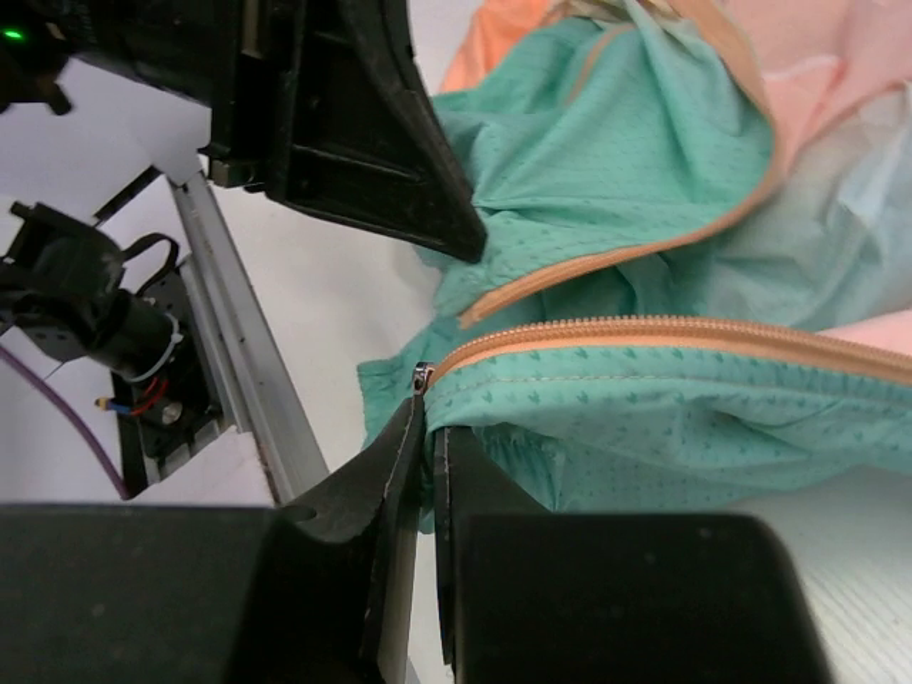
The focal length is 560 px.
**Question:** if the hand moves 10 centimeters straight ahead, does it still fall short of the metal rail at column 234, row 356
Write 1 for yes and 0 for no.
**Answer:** 1

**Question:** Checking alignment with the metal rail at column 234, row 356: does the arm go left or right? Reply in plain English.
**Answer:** left

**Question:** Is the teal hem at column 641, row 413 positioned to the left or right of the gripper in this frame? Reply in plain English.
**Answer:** From what I can see, right.

